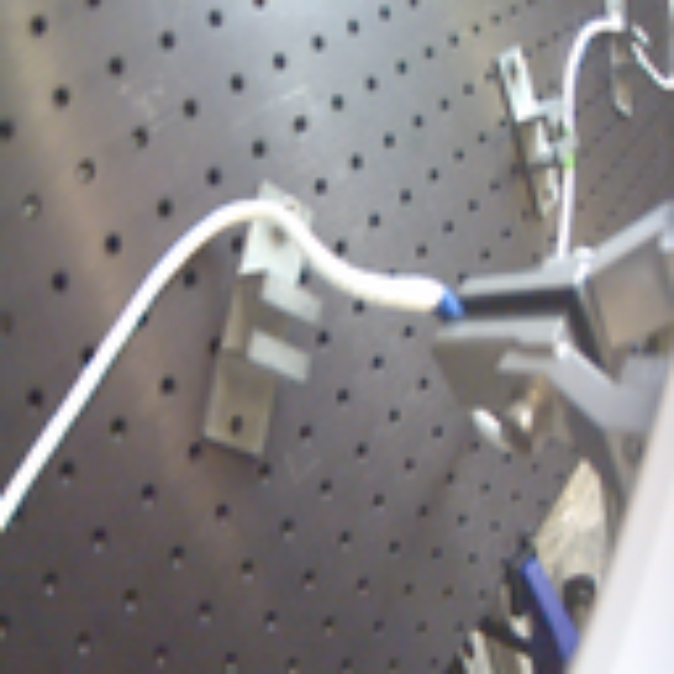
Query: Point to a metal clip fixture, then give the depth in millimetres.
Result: (260, 329), 231 millimetres
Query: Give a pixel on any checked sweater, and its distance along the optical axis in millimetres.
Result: No checked sweater in view
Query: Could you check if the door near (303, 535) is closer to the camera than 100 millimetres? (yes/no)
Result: No door in view
